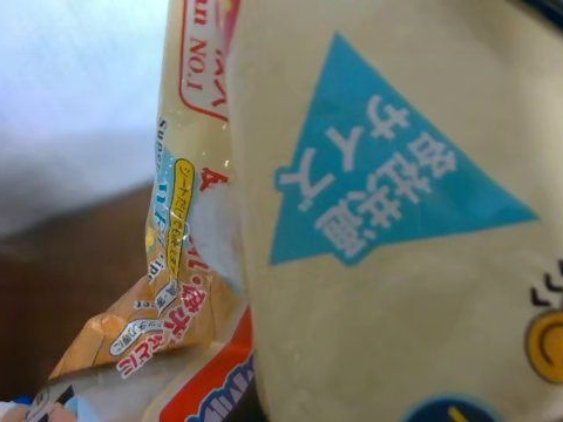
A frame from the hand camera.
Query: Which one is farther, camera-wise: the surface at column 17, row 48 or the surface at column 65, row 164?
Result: the surface at column 65, row 164
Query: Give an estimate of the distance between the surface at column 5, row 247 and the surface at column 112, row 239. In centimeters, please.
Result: ~31.0 centimeters
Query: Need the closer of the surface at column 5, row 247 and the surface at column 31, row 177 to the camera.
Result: the surface at column 31, row 177
